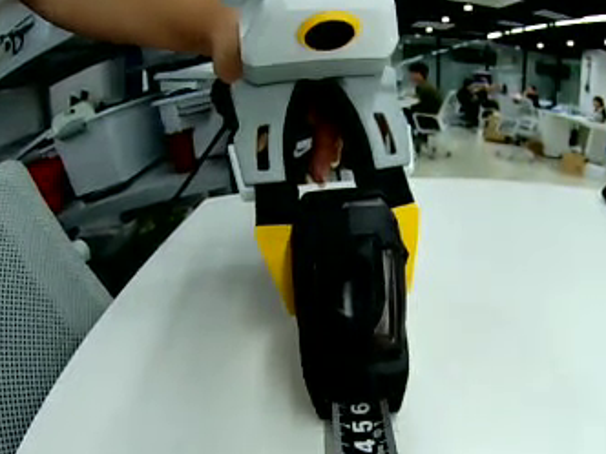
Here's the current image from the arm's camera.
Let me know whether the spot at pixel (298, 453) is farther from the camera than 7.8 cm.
yes
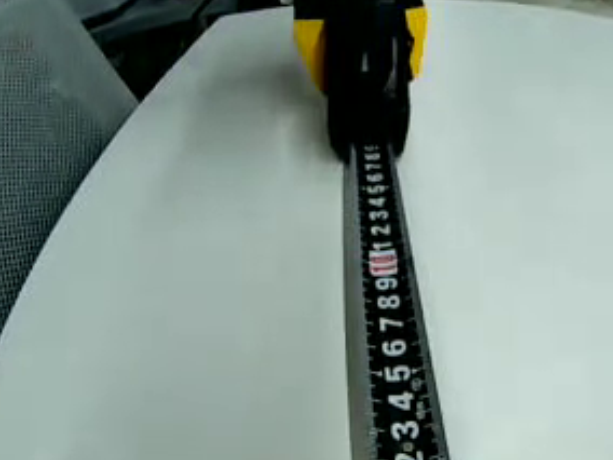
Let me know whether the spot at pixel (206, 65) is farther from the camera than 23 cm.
yes
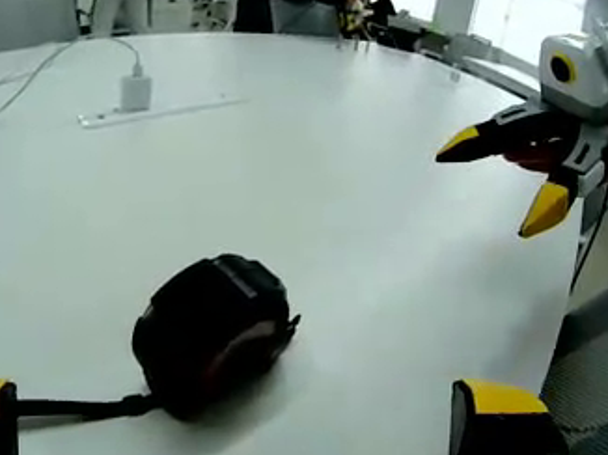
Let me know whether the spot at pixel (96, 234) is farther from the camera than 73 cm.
no
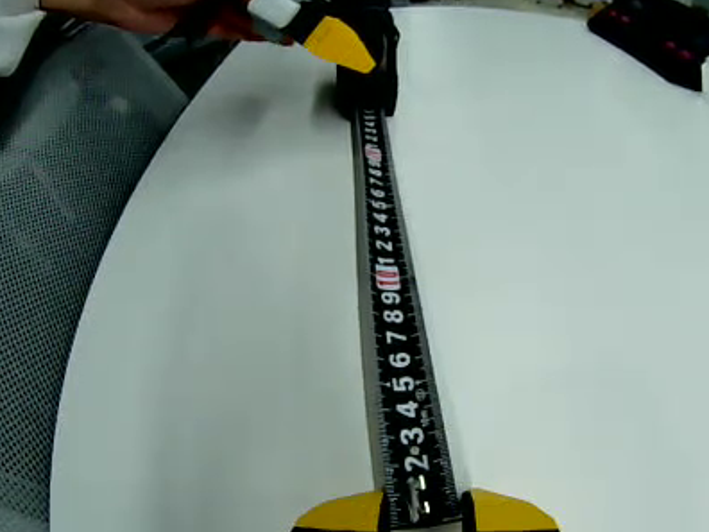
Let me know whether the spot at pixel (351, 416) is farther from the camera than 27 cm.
no
